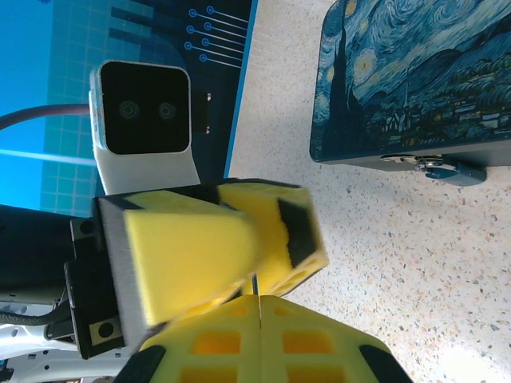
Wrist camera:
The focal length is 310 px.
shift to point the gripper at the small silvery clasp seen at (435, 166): right: 10.7 cm, up: 0.4 cm
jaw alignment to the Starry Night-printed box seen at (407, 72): right: 8.1 cm, up: 5.7 cm
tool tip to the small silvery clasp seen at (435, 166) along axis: 11.0 cm
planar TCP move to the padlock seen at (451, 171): right: 11.8 cm, up: 0.1 cm
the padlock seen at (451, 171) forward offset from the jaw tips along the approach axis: 11.0 cm
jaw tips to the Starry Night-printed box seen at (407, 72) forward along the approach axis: 11.4 cm
